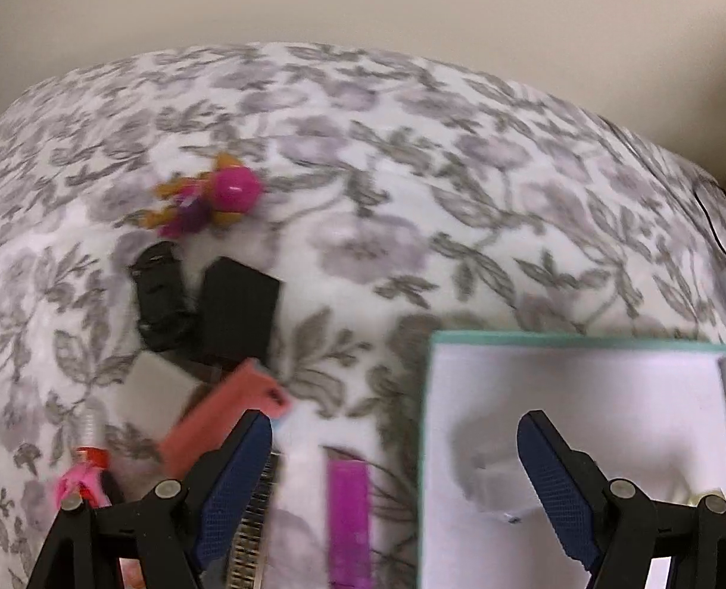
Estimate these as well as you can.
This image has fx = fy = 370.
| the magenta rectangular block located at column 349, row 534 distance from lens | 15cm |
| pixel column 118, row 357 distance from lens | 19cm |
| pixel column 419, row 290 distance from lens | 22cm |
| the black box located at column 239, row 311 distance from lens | 18cm |
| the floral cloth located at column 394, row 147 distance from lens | 28cm |
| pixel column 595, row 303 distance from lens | 23cm |
